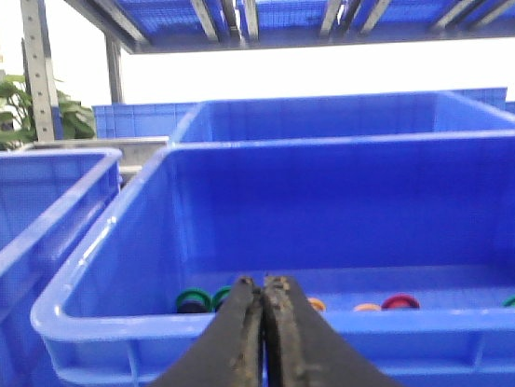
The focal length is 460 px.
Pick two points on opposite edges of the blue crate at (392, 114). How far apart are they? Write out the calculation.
Real size ≈ 43.4 cm
Edge pixels: (179, 124), (499, 110)
Size in pixels = √((499 − 179)² + (124 − 110)²) = 320 px
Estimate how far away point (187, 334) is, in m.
0.21
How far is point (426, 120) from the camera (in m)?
0.81
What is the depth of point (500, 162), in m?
0.50
